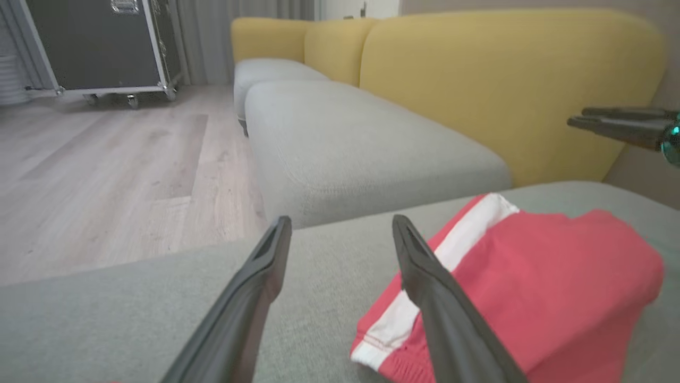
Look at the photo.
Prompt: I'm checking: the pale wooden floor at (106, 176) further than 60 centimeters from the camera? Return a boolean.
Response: true

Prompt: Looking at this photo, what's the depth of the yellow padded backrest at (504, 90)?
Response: That's 65.8 centimeters.

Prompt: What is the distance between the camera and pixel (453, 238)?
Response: Its depth is about 24.3 centimeters.

